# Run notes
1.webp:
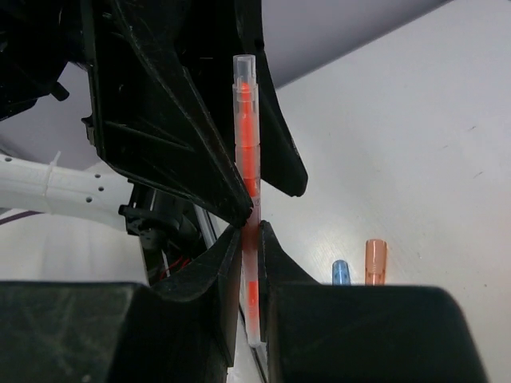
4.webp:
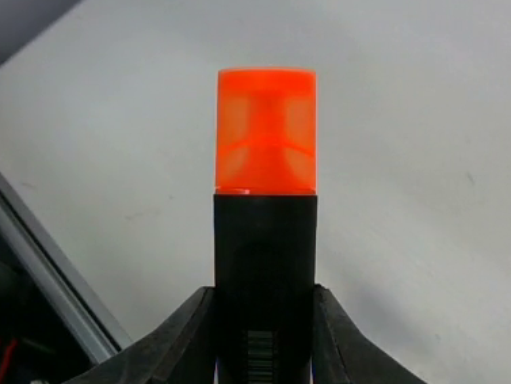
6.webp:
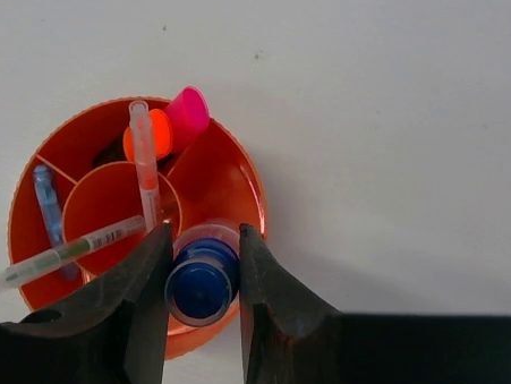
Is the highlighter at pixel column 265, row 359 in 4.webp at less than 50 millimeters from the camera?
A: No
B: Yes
A
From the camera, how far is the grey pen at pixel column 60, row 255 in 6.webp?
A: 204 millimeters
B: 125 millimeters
A
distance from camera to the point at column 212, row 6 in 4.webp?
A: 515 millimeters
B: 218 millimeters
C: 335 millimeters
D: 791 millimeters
A
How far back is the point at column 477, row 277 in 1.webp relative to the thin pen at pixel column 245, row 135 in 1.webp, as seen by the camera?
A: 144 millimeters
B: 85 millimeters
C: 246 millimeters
C
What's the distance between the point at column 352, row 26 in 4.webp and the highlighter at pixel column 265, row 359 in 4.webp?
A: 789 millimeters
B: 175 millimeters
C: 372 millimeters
C
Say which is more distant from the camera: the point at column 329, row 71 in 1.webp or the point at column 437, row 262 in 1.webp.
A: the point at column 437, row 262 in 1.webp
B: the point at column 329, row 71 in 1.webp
B
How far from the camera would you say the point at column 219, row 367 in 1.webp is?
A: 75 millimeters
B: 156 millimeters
A
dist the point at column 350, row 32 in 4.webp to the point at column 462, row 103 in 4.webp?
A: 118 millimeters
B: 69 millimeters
A
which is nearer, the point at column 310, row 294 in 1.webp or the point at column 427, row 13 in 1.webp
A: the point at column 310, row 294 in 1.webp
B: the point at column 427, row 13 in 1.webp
A
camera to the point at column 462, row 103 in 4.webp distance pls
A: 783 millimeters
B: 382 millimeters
B
